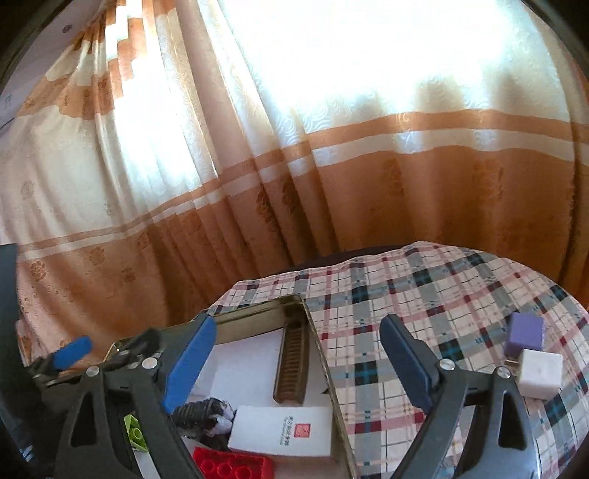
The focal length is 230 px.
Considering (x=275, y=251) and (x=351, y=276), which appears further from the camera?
(x=275, y=251)

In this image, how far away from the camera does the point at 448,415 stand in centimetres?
4.2

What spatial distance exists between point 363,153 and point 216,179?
0.413 metres

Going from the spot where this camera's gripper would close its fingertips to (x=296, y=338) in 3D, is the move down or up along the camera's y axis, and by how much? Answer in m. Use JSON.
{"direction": "down", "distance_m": 0.047}

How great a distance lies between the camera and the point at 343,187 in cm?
41.0

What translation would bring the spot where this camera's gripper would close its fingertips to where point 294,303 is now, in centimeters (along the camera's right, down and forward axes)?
(-0.4, 1.6, 10.9)

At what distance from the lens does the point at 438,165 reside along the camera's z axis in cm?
30.8

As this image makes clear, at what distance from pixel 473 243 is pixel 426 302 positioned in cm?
23.1

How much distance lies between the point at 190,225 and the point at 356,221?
2.061ft

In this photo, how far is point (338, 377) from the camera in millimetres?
187

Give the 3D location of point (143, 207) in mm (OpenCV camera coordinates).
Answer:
(-791, -237, 948)

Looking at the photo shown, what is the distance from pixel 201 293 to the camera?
1.093 metres

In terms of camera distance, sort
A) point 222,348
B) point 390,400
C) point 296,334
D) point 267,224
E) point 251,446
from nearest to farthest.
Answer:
1. point 251,446
2. point 390,400
3. point 296,334
4. point 222,348
5. point 267,224

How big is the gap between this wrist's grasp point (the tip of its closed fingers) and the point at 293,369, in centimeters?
8.6

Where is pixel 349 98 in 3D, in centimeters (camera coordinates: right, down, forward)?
(9.9, -29.9, 35.2)

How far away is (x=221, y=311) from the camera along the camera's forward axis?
320 millimetres

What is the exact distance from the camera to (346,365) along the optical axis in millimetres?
196

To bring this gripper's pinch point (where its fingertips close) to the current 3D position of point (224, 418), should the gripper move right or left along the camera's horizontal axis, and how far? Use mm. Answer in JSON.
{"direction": "left", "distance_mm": 54}

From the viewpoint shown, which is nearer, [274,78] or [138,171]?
[274,78]

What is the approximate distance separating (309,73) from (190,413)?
50.5cm

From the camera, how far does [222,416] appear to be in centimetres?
12.7

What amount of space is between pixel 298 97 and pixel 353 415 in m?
0.460

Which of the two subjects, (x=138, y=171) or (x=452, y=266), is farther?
(x=138, y=171)

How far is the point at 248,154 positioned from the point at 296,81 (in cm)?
20.5

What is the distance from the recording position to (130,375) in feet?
0.187

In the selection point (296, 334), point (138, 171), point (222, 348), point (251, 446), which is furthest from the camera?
point (138, 171)

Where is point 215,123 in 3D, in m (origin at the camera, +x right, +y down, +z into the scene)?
(-0.189, -0.300, 0.435)
